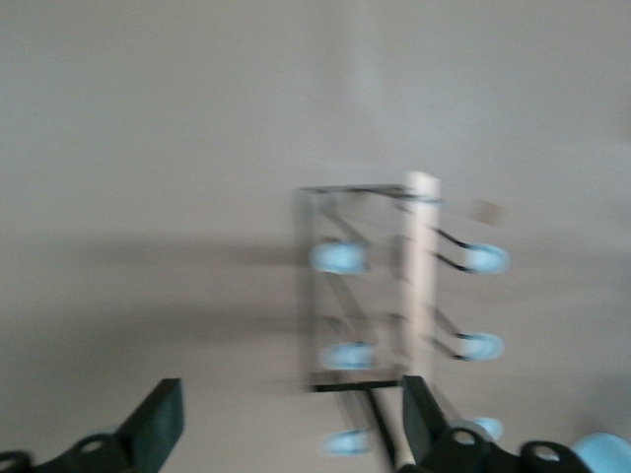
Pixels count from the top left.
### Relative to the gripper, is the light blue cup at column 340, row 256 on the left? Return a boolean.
False

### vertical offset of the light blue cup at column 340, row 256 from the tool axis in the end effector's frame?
Up: 4.3 centimeters

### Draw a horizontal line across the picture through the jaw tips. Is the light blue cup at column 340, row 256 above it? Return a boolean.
True

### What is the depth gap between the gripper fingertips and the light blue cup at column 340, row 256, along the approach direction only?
10.0 centimeters

